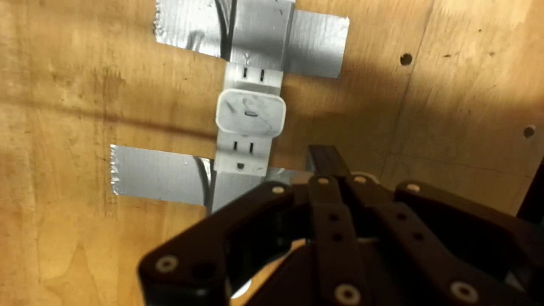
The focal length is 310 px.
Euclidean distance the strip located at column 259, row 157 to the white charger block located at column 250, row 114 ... 62 millimeters
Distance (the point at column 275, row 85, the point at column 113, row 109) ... 140 millimeters
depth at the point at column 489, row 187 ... 295 millimeters
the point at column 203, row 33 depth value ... 247 millimeters
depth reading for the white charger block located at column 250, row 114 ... 195 millimeters
